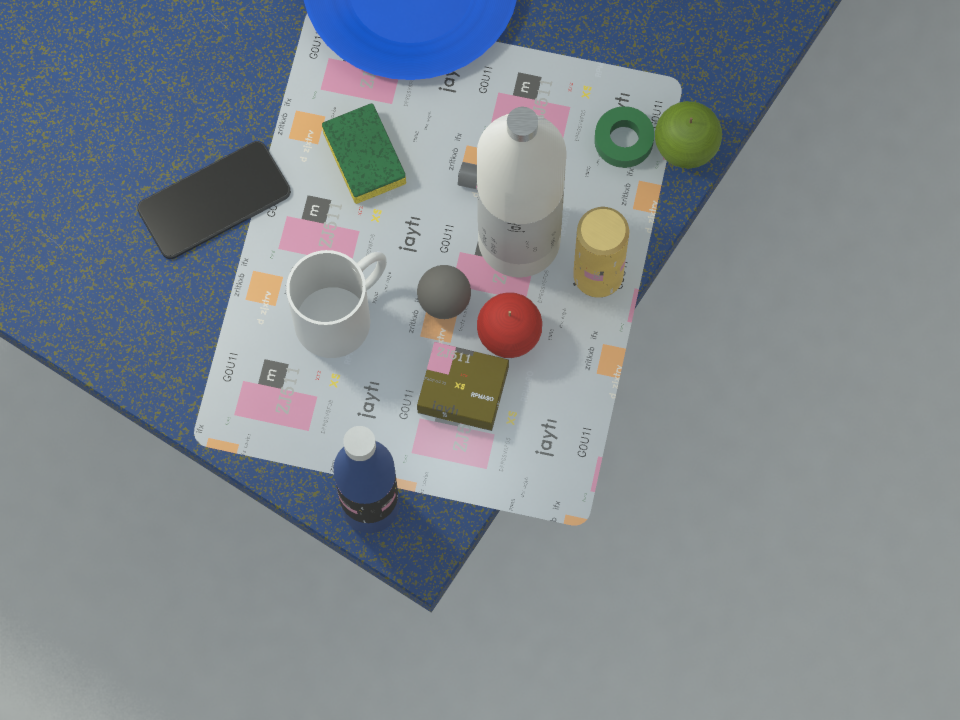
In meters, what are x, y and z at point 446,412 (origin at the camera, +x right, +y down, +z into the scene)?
(-0.035, 0.054, 2.653)

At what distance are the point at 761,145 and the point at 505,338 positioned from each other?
104.1 centimetres

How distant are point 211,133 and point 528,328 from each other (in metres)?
0.422

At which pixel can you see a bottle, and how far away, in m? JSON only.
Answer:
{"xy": [366, 482], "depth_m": 2.490}

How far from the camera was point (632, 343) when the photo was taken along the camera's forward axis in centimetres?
349.1

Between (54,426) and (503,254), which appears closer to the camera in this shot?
(503,254)

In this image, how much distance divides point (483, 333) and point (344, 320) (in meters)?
0.152

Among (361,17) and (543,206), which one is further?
(361,17)

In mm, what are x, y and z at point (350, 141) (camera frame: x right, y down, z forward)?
(-138, -234, 2751)

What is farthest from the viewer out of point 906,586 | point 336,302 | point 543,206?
point 906,586

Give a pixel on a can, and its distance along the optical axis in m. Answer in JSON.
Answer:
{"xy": [600, 251], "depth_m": 2.595}

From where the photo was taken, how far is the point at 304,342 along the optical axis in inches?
105.74

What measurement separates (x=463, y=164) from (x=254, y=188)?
0.739 ft

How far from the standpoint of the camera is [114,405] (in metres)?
2.691

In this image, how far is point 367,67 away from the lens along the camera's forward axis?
9.143 feet

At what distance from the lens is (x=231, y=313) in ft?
8.914

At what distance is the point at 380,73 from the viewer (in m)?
2.784

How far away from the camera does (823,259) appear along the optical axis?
3.528 m

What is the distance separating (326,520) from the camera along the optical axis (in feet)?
8.680
